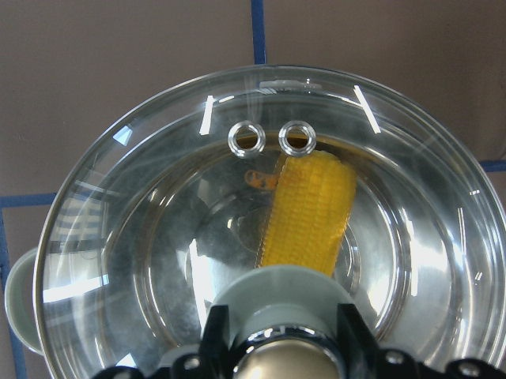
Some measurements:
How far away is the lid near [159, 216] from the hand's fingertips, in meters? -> 0.119 meters
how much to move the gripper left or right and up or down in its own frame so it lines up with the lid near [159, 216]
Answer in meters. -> 0.076 meters left and 0.033 meters up
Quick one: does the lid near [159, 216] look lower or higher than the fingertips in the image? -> higher
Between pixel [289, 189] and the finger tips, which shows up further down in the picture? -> the finger tips
